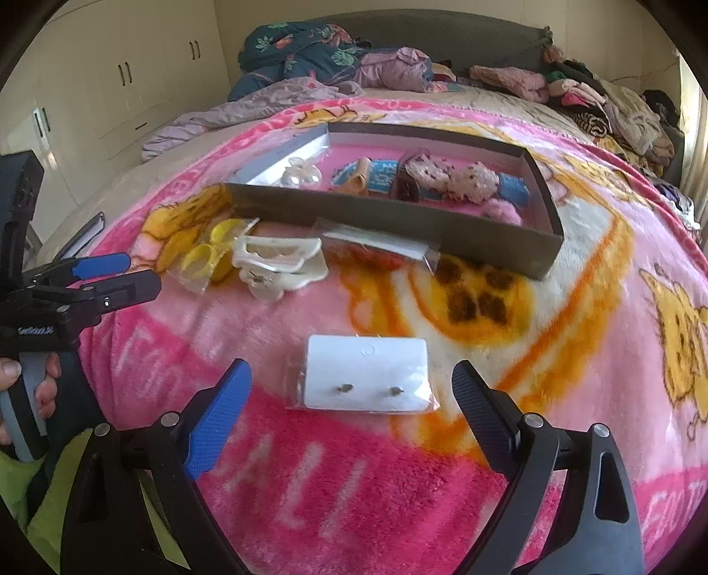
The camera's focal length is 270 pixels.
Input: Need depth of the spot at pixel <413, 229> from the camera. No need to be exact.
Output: 19 cm
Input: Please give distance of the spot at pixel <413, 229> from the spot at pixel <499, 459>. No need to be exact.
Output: 16 cm
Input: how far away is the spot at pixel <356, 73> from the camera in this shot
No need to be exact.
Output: 99 cm
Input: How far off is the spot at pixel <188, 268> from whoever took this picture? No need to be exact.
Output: 20 cm
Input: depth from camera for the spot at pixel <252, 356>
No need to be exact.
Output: 16 cm
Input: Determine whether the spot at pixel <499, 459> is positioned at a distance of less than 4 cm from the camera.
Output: no
